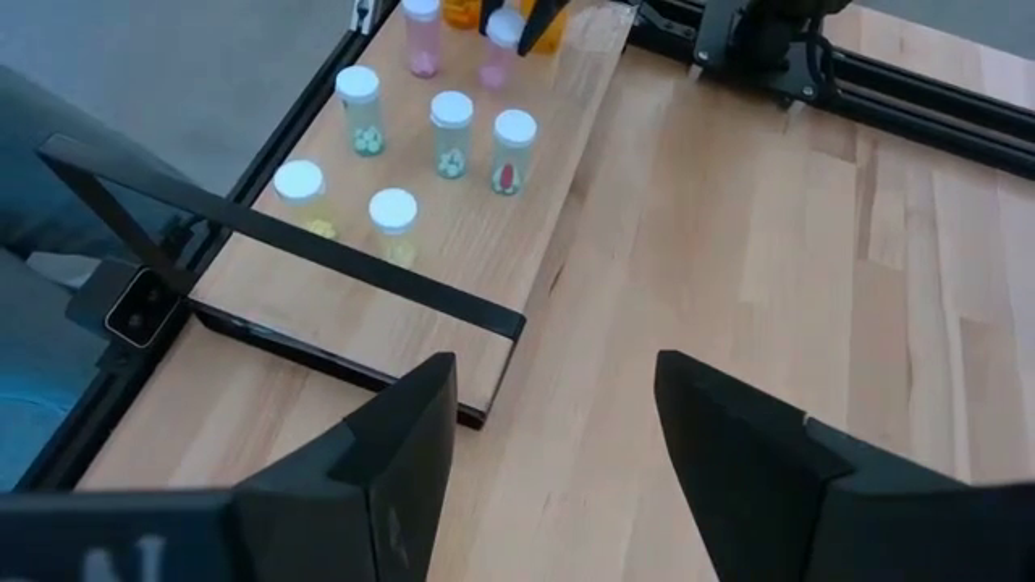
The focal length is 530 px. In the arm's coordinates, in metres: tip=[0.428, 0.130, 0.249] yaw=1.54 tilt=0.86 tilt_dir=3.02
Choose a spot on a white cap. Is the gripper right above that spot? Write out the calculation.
White cap: at (393, 202)
Going straight down, the gripper lands at: (493, 509)
Offset right in the picture ~ -0.067 m
Offset up in the picture ~ 0.149 m
Picture right, in the arm's axes = (cos(yaw), sin(yaw)) = (cos(1.54), sin(1.54)) = (0.031, 1.000)
Picture up, in the arm's axes = (-sin(yaw), cos(yaw)) = (-1.000, 0.031)
Move = offset right * picture right + offset up * picture up = -0.067 * (0.031, 1.000) + 0.149 * (-1.000, 0.031) = (-0.151, -0.062) m
Target = tip + move = (0.428, 0.130) + (-0.151, -0.062) = (0.277, 0.068) m
Distance to move = sqrt((-0.151)**2 + (-0.062)**2) = 0.163 m
Lined up (within 0.02 m)? 0.163 >= 0.02, so no
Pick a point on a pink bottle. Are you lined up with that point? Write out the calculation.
Pink bottle: at (429, 39)
Going straight down, the gripper lands at: (493, 509)
Offset right in the picture ~ -0.062 m
Offset up in the picture ~ 0.317 m
Picture right, in the arm's axes = (cos(yaw), sin(yaw)) = (cos(1.54), sin(1.54)) = (0.031, 1.000)
Picture up, in the arm's axes = (-sin(yaw), cos(yaw)) = (-1.000, 0.031)
Move = offset right * picture right + offset up * picture up = -0.062 * (0.031, 1.000) + 0.317 * (-1.000, 0.031) = (-0.319, -0.052) m
Target = tip + move = (0.428, 0.130) + (-0.319, -0.052) = (0.109, 0.078) m
Distance to move = sqrt((-0.319)**2 + (-0.052)**2) = 0.323 m
Lined up (within 0.02 m)? 0.323 >= 0.02, so no
